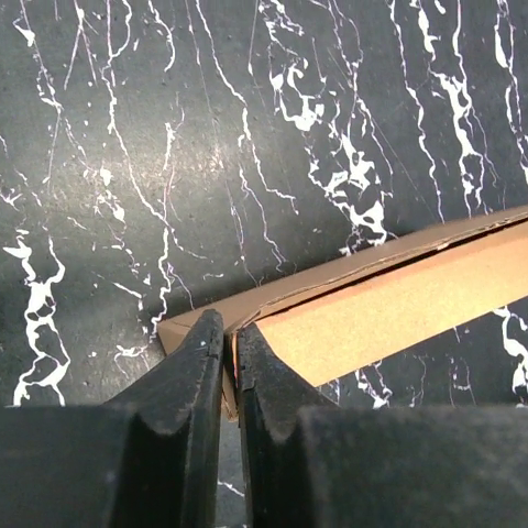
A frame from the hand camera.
Left or right: which way must the jaws travel to line up with the box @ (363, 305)? Answer: right
How far is the box in front of your fingers, counting only the gripper's forward direction? Answer: about 0.021 metres
